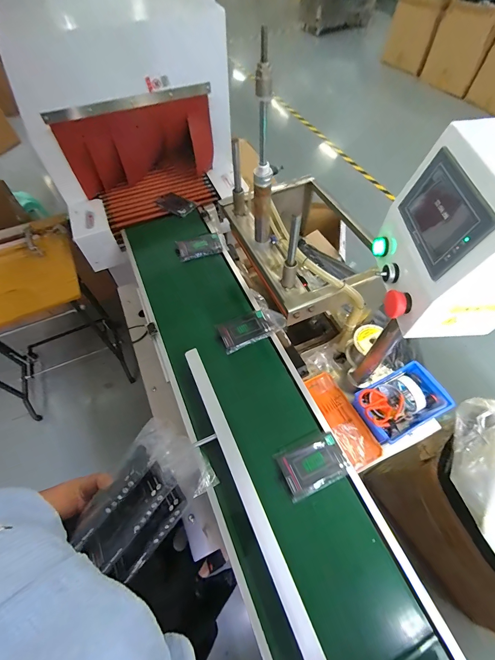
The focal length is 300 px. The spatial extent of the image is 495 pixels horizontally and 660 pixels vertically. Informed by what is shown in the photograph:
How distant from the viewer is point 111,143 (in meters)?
0.960

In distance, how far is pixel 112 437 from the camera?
1.595 meters

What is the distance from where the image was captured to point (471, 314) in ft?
1.238

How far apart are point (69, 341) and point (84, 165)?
2.878 ft

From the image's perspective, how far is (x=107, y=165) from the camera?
3.417ft

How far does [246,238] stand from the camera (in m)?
0.697

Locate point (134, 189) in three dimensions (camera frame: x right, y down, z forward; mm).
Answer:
(-428, -531, 1120)

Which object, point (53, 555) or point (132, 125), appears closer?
point (53, 555)

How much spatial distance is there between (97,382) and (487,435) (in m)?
1.597

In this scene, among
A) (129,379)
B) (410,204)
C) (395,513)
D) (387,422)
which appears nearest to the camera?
(410,204)

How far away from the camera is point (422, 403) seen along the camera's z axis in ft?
2.359

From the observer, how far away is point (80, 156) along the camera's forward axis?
38.90 inches

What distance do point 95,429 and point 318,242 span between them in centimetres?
154.3

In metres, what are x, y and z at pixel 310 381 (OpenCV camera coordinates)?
(0.169, 0.140, 0.802)

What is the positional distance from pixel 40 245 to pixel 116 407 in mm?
883

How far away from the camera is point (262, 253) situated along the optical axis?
2.233ft

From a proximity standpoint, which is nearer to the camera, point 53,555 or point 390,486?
point 53,555

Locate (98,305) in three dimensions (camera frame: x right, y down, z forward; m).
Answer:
(-0.701, -0.116, 1.399)

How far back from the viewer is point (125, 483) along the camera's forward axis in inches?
15.87

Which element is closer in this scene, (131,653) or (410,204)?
(131,653)

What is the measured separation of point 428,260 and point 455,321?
94mm

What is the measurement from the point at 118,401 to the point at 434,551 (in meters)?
1.510

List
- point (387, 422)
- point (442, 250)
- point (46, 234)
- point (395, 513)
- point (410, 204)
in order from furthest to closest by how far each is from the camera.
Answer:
point (395, 513) → point (46, 234) → point (387, 422) → point (410, 204) → point (442, 250)
